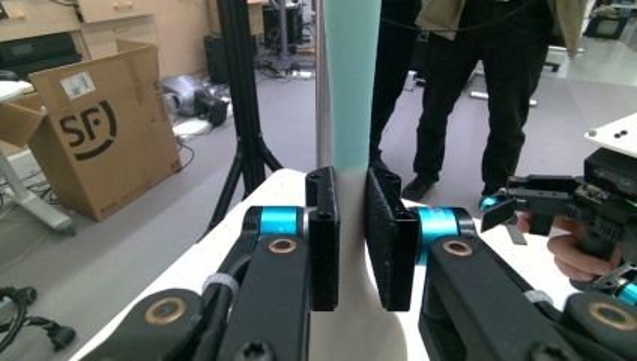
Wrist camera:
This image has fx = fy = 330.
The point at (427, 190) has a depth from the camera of 1.69 m.
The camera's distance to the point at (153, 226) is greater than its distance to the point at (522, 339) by 1.42 m.
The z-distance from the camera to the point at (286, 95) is 2.90 m.
